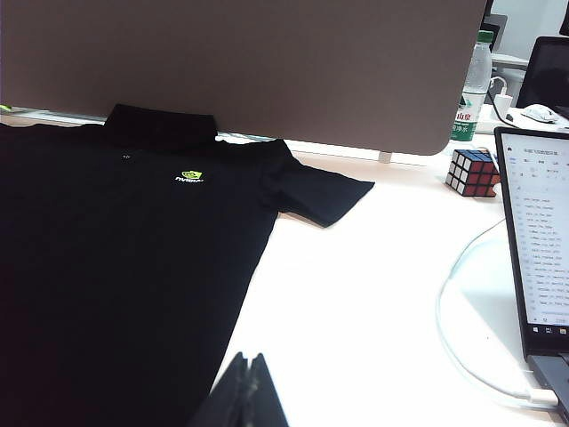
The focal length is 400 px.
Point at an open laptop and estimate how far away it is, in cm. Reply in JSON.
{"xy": [538, 250], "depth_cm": 35.3}
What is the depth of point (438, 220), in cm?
54.8
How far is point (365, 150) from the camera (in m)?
0.76
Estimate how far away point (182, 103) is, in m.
0.73
